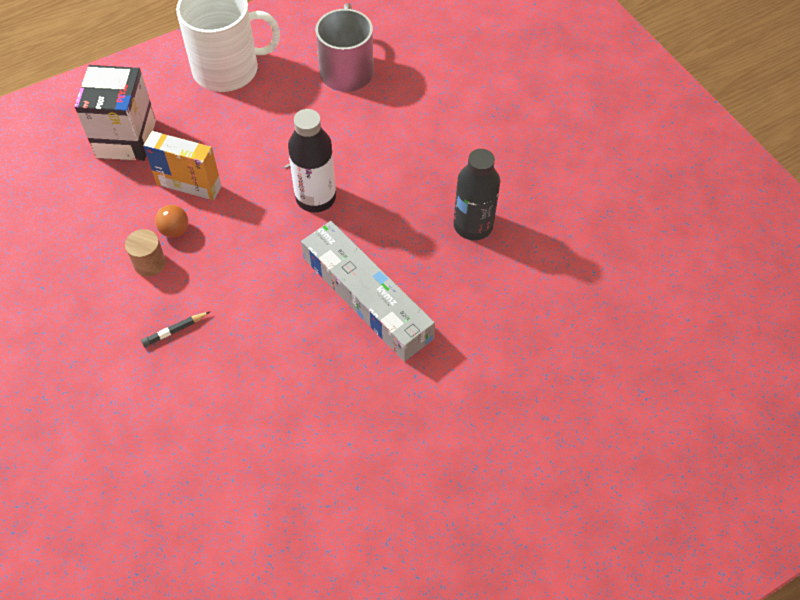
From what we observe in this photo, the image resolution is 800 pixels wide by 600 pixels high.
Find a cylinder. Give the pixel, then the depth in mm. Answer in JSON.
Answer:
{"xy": [145, 252], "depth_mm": 1107}

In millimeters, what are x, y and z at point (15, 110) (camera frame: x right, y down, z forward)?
(-515, -254, 1275)

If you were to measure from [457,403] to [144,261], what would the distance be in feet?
1.31

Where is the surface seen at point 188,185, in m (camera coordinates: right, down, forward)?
(-0.264, -0.143, 1.189)

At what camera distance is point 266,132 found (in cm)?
125.9

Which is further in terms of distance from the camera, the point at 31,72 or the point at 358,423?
the point at 31,72

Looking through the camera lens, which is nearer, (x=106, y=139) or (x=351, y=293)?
(x=351, y=293)

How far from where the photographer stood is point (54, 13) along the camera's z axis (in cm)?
237.0

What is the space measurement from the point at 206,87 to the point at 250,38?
0.09m

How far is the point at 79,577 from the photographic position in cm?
95.7

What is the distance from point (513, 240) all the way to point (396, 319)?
20.1cm

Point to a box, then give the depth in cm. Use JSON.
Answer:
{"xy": [183, 165], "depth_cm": 115.5}

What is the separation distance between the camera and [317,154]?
1103 millimetres

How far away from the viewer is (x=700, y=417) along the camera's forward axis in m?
1.05

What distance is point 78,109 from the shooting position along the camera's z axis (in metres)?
1.16

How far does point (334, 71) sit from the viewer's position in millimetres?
1268

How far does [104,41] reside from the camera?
91.40 inches

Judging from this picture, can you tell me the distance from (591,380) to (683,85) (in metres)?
0.48

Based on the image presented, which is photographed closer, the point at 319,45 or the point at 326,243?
the point at 326,243
